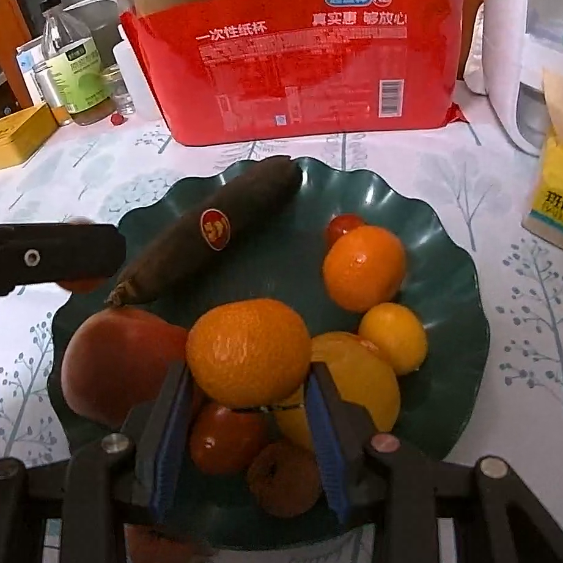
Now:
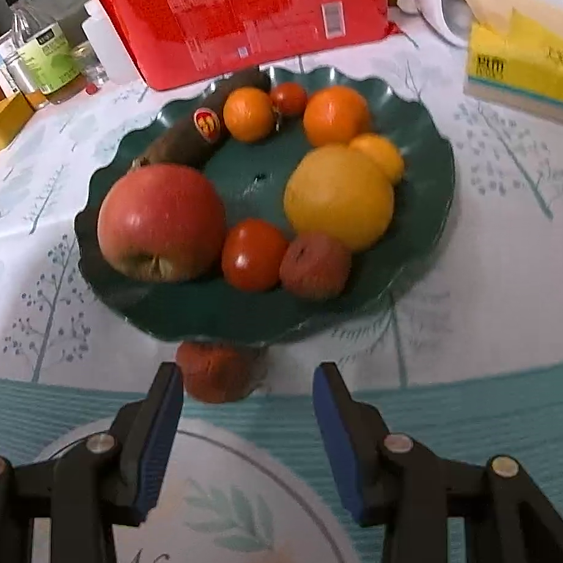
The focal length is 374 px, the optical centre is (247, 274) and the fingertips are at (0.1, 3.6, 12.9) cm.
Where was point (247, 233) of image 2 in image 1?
[225, 415]
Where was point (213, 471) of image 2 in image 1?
out of view
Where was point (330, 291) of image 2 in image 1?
[293, 513]
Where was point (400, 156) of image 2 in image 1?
[424, 333]
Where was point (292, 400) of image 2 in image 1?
out of view
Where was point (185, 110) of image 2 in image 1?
[196, 199]
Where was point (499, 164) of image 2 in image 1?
[538, 342]
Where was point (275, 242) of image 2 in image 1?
[250, 436]
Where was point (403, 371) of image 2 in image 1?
out of view
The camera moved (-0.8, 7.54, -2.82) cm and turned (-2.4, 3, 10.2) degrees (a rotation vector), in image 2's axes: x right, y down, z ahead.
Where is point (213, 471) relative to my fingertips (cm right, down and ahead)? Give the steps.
In image 1: out of view, so can't triangulate
Estimated depth ≈ 14.7 cm
Right of the camera ≈ -1.5 cm
Down from the camera ≈ 8.6 cm
Offset = (right, down, depth) - fingertips = (-1.5, 8.6, 14.7) - (0.1, 3.6, 12.9) = (-1.6, 5.0, 1.8) cm
Between the fingers? no
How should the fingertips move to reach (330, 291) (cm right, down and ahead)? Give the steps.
In image 1: (293, 513)
Lens distortion: too large to triangulate
Estimated depth ≈ 15.4 cm
Right of the camera = (x - centre x) × depth / focal length = (330 - 247) × 15.4 / 374 = 3.4 cm
Down from the camera = (y - centre y) × depth / focal length = (291 - 274) × 15.4 / 374 = 0.7 cm
Offset = (right, down, depth) - fingertips = (3.4, 0.7, 15.4) - (0.1, 3.6, 12.9) = (3.3, -2.9, 2.5) cm
Between the fingers? no
